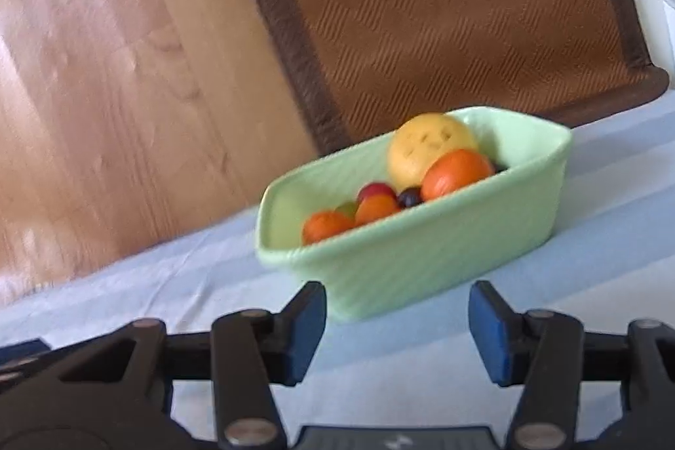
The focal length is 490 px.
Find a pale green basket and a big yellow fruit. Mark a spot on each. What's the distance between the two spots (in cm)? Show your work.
Pale green basket: at (400, 260), depth ~ 22.4 cm
Big yellow fruit: at (426, 138), depth ~ 32.4 cm
Offset in the image plane ~ 6.6 cm
Depth offset = 32.4 - 22.4 = 10.0 cm
Distance = sqrt(offset in the image plane**2 + depth offset**2) = sqrt(6.6**2 + 10.0**2) = 12.0 cm
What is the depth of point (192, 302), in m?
0.325
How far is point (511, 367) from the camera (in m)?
0.091
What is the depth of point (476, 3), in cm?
46.3
